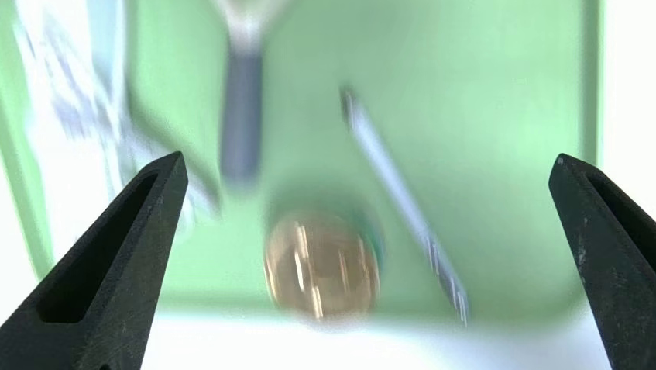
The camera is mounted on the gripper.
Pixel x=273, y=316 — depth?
340 mm
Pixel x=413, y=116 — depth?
275 mm
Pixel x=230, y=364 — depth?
363 mm
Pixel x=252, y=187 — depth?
316 mm
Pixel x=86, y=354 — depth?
68 mm
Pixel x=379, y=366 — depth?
326 mm
